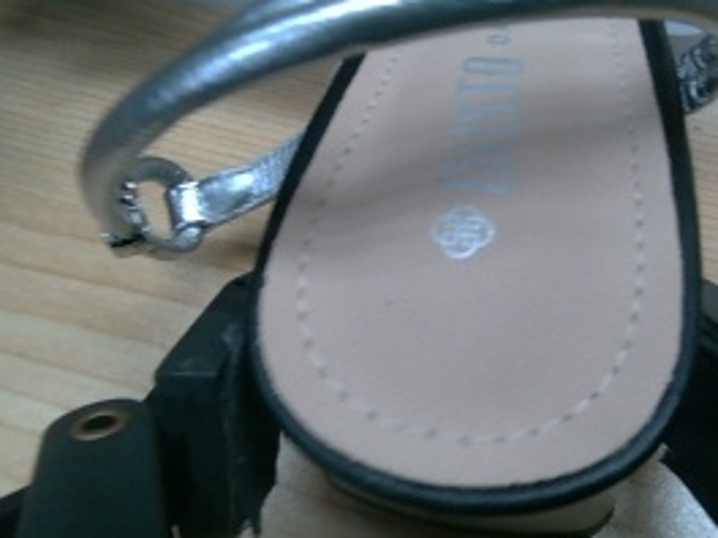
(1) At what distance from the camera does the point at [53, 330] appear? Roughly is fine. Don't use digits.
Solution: fourteen centimetres
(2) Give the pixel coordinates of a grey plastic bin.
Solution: not in view
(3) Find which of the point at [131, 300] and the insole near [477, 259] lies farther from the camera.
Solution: the point at [131, 300]
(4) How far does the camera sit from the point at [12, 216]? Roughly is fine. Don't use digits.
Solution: sixteen centimetres
